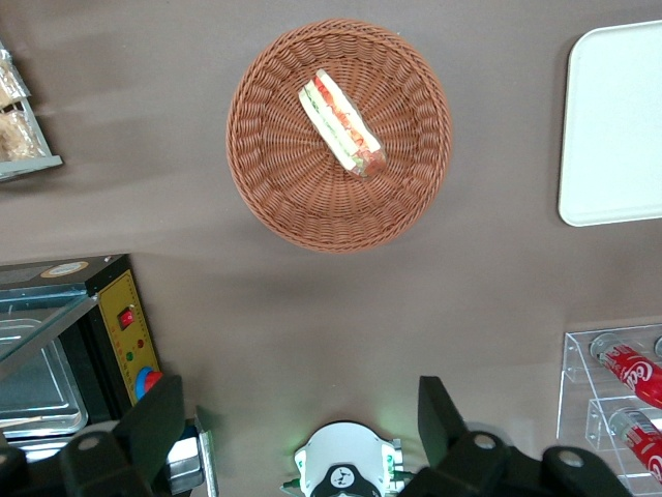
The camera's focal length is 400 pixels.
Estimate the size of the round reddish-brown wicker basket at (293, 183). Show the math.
Physical size ≈ 29.1 cm
Opposite edges: (302, 245), (375, 26)
Apparent size = √((375 - 302)² + (245 - 26)²) = 231 px
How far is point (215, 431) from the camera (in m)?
0.751
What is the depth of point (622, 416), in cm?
65.8
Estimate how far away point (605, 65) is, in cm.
53.6
